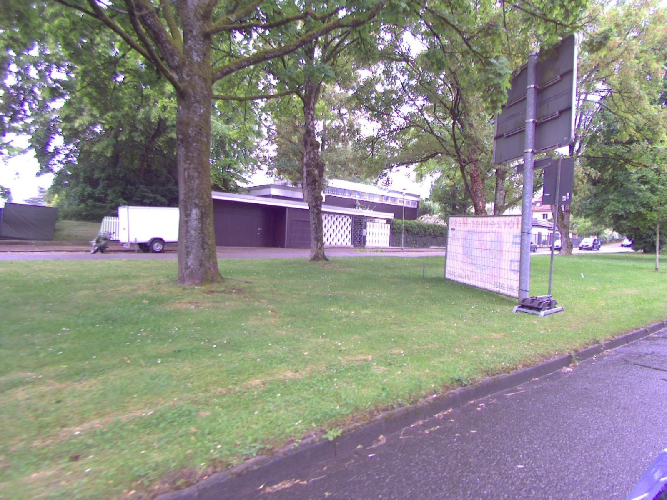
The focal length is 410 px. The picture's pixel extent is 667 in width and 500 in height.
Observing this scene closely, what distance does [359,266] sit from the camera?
13.4 meters

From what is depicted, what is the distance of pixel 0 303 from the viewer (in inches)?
246

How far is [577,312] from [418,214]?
1695 inches

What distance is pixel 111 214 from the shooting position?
75.6 ft

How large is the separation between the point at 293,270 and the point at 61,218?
15539 millimetres

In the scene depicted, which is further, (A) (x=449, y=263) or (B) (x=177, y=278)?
(A) (x=449, y=263)

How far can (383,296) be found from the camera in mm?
8474

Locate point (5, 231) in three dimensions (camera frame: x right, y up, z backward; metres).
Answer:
(-15.33, 0.85, -19.82)

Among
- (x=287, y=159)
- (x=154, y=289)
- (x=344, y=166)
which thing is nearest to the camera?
(x=154, y=289)

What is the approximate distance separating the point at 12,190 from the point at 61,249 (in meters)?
23.3

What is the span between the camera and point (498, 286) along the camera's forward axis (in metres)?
9.69

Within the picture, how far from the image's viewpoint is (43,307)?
6.14m

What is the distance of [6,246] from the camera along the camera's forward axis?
62.5 ft

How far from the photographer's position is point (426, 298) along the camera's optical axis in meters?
8.61

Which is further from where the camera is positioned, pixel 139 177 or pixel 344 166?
pixel 344 166

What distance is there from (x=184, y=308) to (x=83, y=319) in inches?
51.7

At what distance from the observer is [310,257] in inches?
585

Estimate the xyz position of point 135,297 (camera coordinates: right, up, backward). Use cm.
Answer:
(-322, -74, -684)

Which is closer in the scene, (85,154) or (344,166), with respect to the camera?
(85,154)

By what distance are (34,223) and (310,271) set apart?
643 inches

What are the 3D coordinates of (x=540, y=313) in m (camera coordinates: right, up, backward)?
(3.84, -1.13, -7.56)

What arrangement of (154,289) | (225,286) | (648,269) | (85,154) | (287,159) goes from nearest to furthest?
(154,289), (225,286), (648,269), (85,154), (287,159)

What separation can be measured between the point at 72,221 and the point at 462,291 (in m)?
20.2
